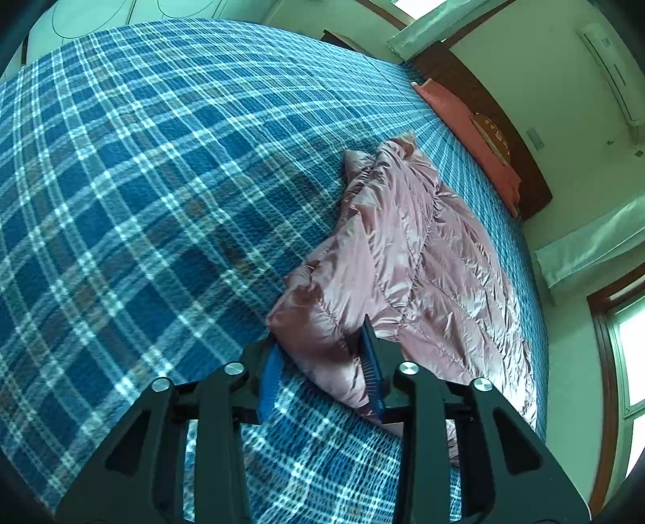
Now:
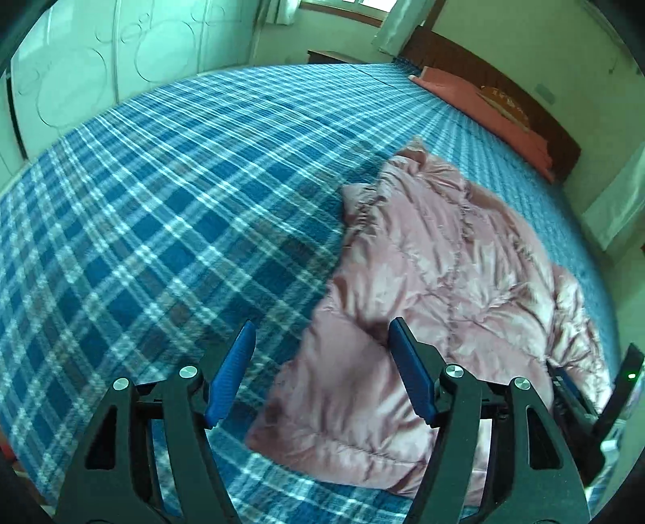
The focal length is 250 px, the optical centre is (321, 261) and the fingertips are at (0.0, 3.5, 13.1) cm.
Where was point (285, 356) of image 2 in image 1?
[284, 267]
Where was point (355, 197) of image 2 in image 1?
[359, 160]
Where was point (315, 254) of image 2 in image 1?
[318, 194]
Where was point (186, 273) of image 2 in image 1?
[207, 175]
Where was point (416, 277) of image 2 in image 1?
[404, 229]
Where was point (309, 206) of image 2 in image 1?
[317, 157]
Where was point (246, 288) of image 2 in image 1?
[259, 203]
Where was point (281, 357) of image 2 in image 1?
[281, 267]
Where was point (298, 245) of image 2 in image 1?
[306, 182]
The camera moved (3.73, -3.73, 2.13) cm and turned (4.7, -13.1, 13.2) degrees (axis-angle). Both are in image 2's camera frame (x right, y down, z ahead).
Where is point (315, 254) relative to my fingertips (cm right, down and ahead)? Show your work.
Same point in image 1: (318, 194)
Lens distortion: small
With the camera's turn undone = (318, 194) rotated by (-4.7, 13.1, -13.2) degrees = (362, 210)
Parallax in x = 362 - 315 = 47 px
Pixels from centre = 362 - 321 = 41 px
Depth = (focal length * move right - pixels from centre * move ahead) / parallax = (250 * 3.73 - 41 * 2.13) / 47 = (932.5 - 87.33) / 47 = 845.17 / 47 = 18.0 cm
Right of the camera = (x - centre x) * depth / focal length = (315 - 321) * 18.0 / 250 = -0.4 cm
Down from the camera = (y - centre y) * depth / focal length = (254 - 261) * 18.0 / 250 = -0.5 cm
Offset = (right, down, depth) - fingertips = (-0.4, -0.5, 18.0) - (0.0, 3.5, 13.1) = (-0.4, -4.0, 4.9) cm
If I closed now, would that point be between the fingertips? no
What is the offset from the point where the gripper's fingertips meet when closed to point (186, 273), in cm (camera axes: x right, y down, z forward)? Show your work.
Same point in image 1: (207, 175)
Lens distortion: large, but it mostly cancels out here
With the camera's turn undone = (207, 175) rotated by (-4.7, 13.1, -13.2) degrees = (259, 222)
Parallax in x = 259 - 186 = 73 px
Pixels from centre = 259 - 321 = -62 px
Depth = (focal length * move right - pixels from centre * move ahead) / parallax = (250 * 3.73 - (-62) * 2.13) / 73 = (932.5 - (-132.06)) / 73 = 1064.56 / 73 = 14.6 cm
Right of the camera ≈ -8.9 cm
Down from the camera ≈ 0.7 cm
Offset = (right, down, depth) - fingertips = (-8.9, 0.7, 14.6) - (0.0, 3.5, 13.1) = (-8.9, -2.8, 1.5) cm
If I closed now, would that point be between the fingertips? no
